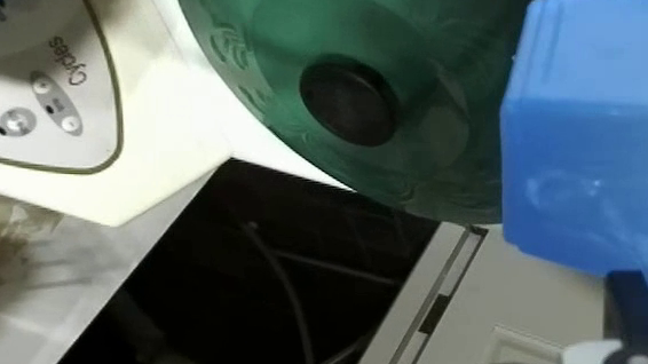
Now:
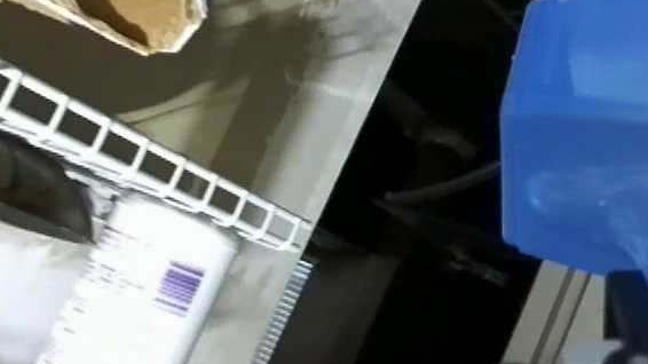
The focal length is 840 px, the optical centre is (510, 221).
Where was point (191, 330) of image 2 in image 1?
out of view
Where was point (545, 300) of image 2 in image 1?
out of view
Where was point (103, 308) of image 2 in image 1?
out of view
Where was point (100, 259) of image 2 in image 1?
out of view
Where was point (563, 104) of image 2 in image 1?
moved
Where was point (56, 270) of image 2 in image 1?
out of view
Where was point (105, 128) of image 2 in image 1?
out of view
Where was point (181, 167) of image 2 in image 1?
out of view
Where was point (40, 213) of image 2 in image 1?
out of view
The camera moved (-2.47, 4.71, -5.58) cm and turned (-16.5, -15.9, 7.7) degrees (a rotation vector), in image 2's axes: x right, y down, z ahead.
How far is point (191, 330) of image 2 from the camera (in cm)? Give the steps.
Same point in image 1: out of view, so can't triangulate
Depth by eye ≈ 53.3 cm
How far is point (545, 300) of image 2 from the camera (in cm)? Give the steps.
Same point in image 1: out of view, so can't triangulate
Depth by eye ≈ 171.6 cm
